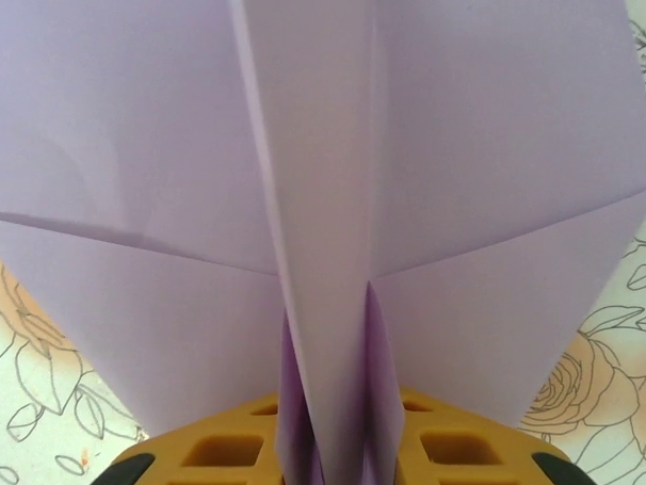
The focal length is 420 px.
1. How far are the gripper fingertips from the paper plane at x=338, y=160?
0.054 m
